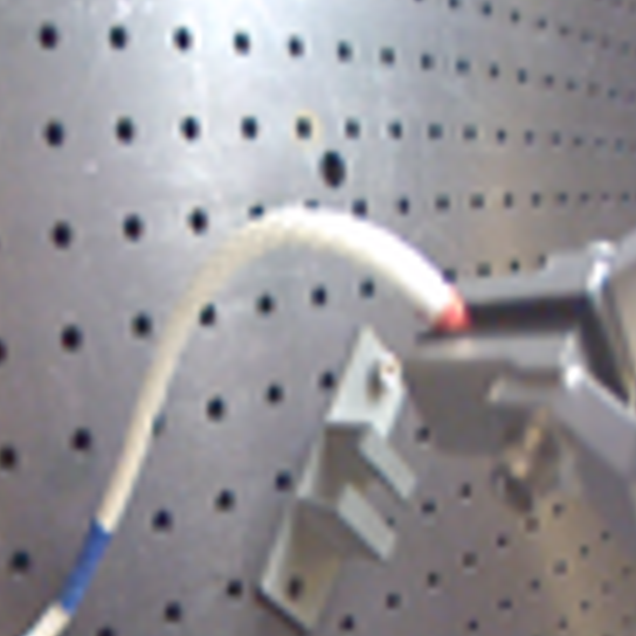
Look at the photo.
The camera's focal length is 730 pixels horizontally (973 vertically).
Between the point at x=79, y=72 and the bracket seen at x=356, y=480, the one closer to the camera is the point at x=79, y=72.
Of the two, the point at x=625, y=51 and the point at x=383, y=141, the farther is the point at x=625, y=51.
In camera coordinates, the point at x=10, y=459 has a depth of 21.9 cm.
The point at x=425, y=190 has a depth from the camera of 30.5 cm.
